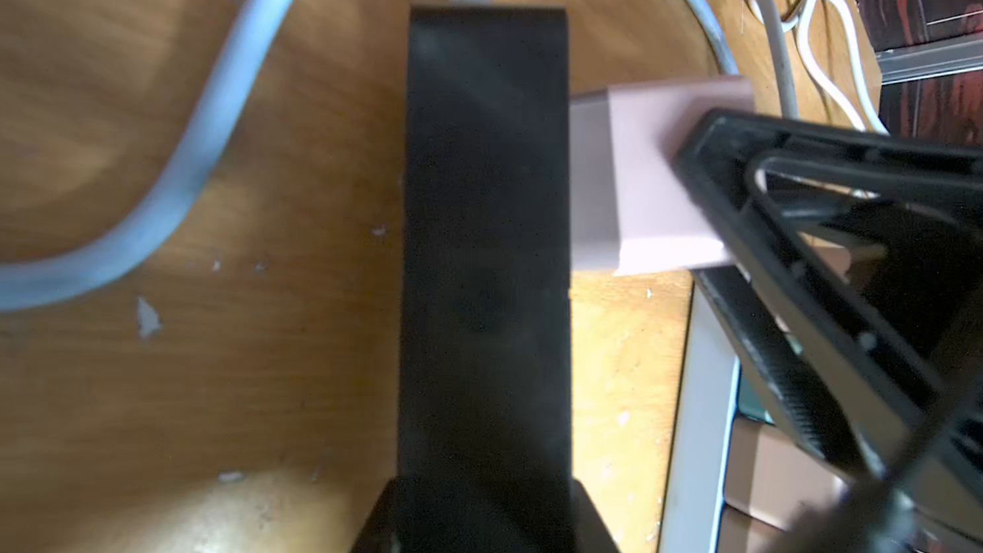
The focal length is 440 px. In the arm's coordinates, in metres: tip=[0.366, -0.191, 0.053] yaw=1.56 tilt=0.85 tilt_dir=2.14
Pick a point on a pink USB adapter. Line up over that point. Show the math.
Pink USB adapter: at (621, 176)
Where the gripper would land: (377, 435)
Gap right in the image ~ 0.035 m
Gap up in the image ~ 0.065 m
Image right, in the arm's axes = (cos(yaw), sin(yaw)) = (cos(1.56), sin(1.56)) = (0.011, 1.000)
Image up, in the arm's axes = (-sin(yaw), cos(yaw)) = (-1.000, 0.011)
Move = gap right * image right + gap up * image up = 0.035 * (0.011, 1.000) + 0.065 * (-1.000, 0.011) = (-0.065, 0.036) m
New position = tip + move = (0.366, -0.191) + (-0.065, 0.036) = (0.301, -0.155) m
Length of the move = sqrt((-0.065)**2 + 0.036**2) = 0.074 m
Lined up already (within 0.02 m)? 0.074 >= 0.02, so no
